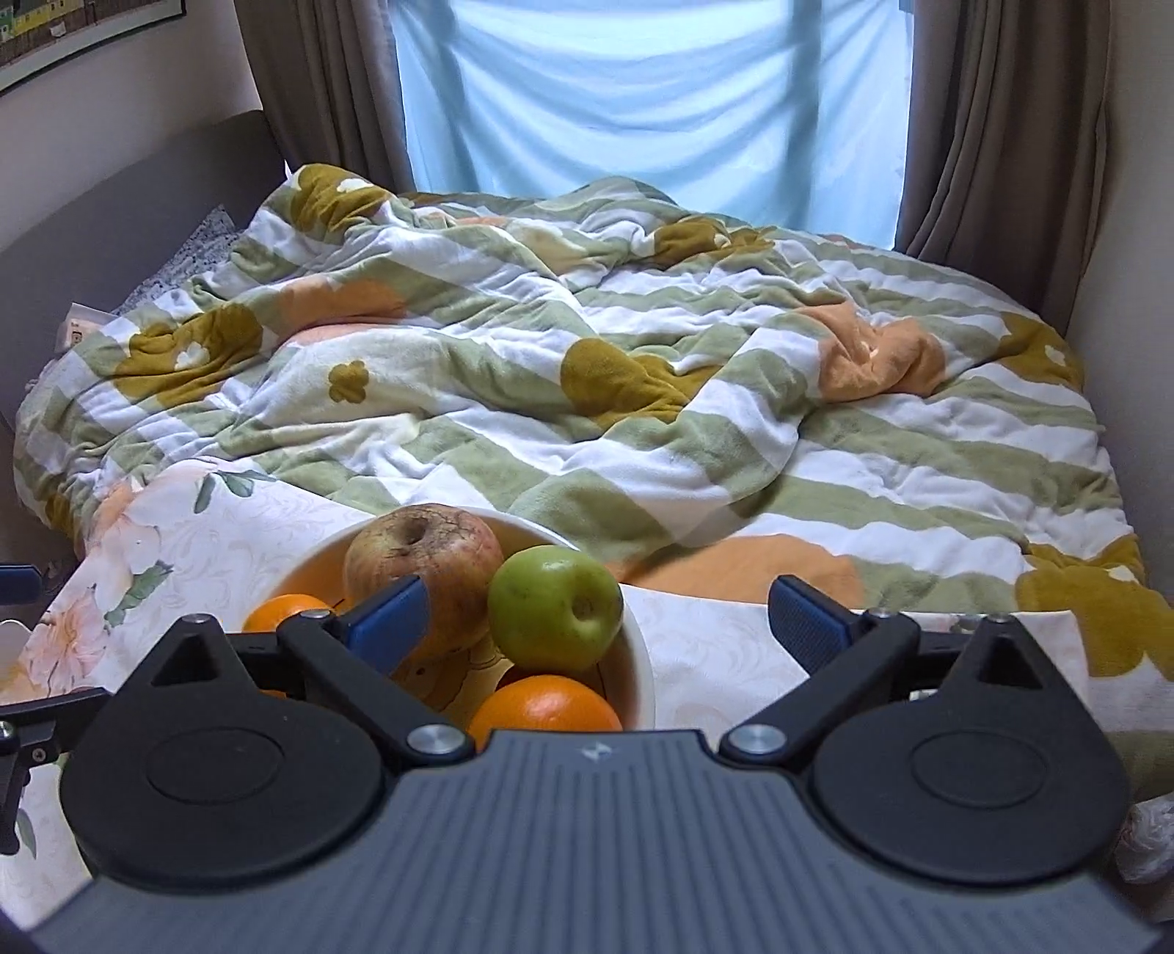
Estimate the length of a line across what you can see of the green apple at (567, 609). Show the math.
Physical size ≈ 5.1 cm
Opposite edges: (489, 609), (622, 609)
Size in pixels = 622 - 489 = 133 px
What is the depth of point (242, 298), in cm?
81.2
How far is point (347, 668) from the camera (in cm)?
7.1
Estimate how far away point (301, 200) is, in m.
0.913
